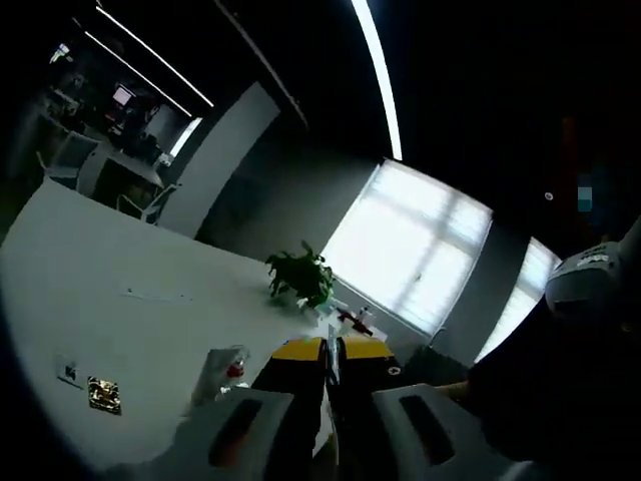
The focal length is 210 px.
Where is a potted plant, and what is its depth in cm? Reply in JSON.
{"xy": [303, 275], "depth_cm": 110.9}
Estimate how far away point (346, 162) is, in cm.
305.4
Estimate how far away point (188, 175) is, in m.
2.352
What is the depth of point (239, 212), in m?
3.408
